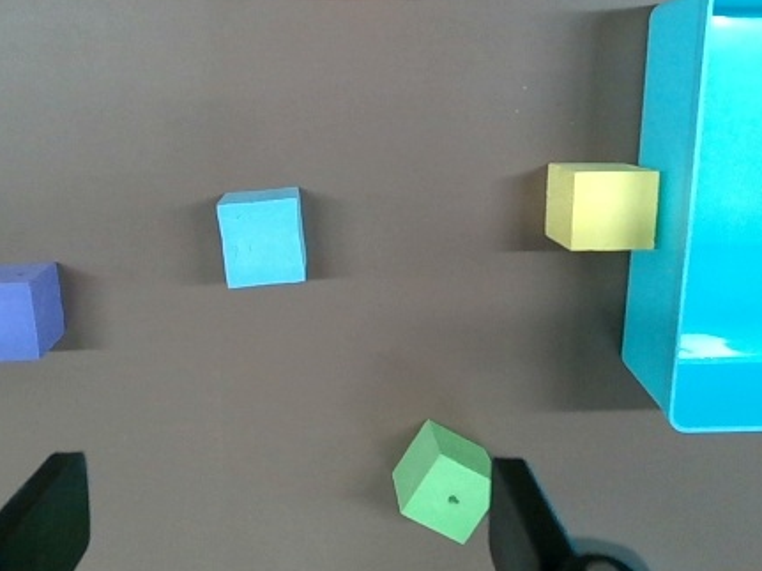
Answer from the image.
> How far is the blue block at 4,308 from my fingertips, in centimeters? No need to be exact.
41 centimeters
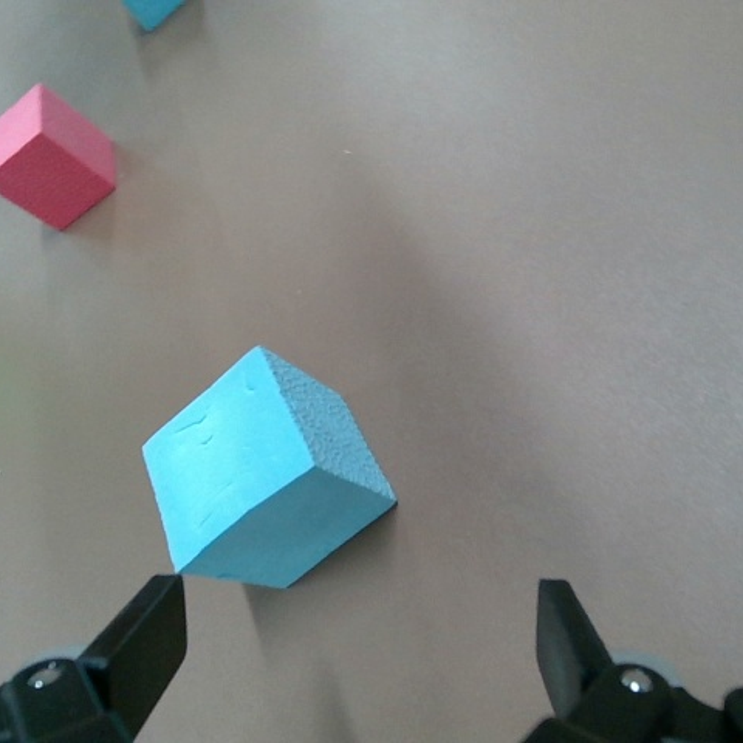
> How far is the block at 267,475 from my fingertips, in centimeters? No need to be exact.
6 centimeters
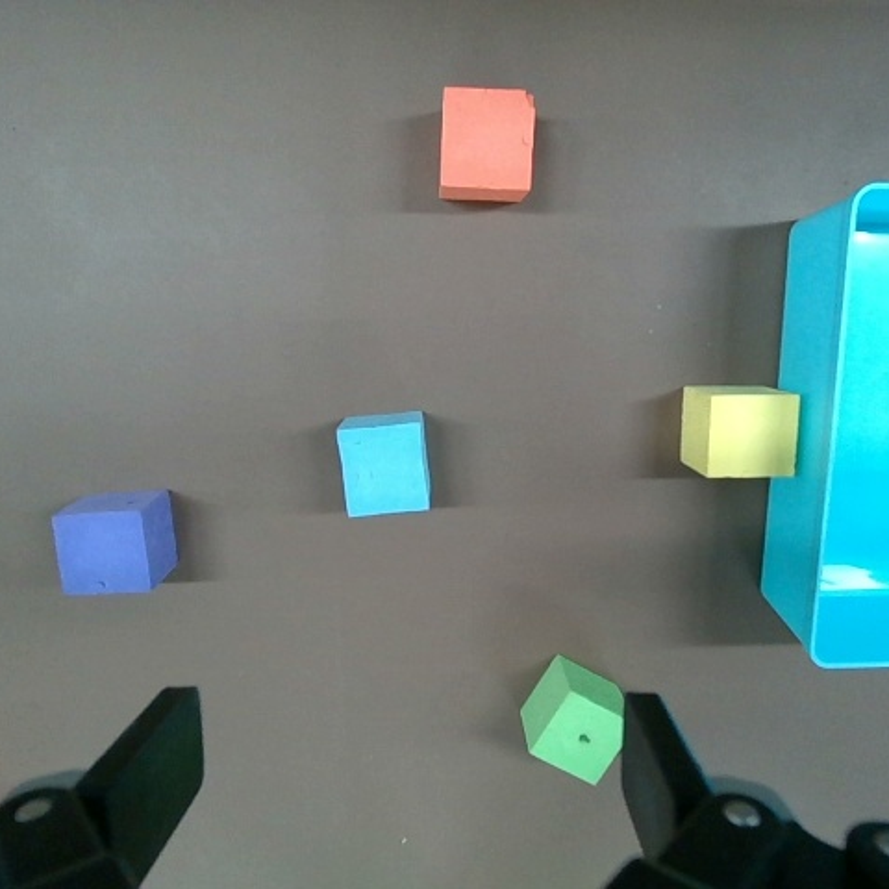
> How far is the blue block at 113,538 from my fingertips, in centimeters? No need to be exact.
41 centimeters
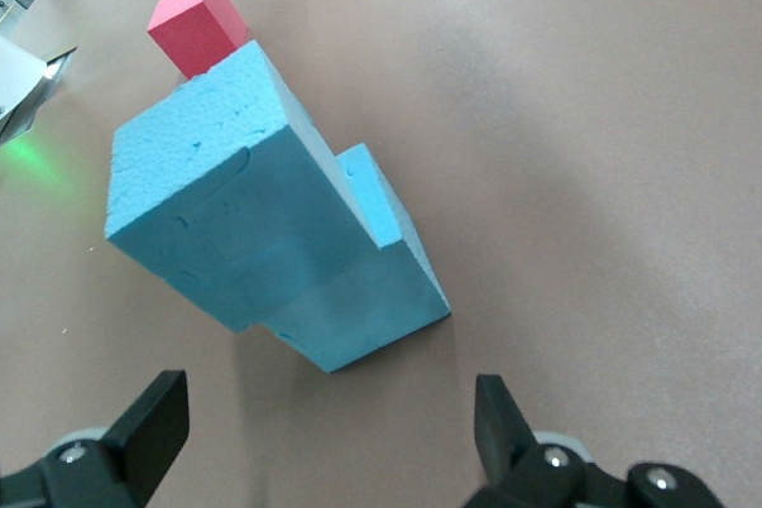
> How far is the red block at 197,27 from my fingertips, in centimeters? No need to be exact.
36 centimeters
